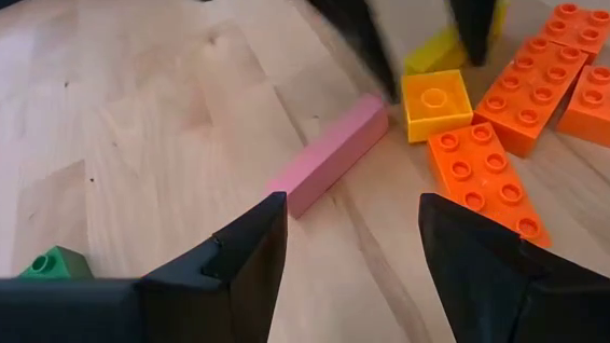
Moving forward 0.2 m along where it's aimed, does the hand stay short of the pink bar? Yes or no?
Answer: no
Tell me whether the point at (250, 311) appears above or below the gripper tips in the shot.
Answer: below
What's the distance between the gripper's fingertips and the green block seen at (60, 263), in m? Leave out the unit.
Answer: 0.166
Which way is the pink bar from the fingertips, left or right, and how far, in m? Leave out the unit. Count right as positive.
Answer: -0.005
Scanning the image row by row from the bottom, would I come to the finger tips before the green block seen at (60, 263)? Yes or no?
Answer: no
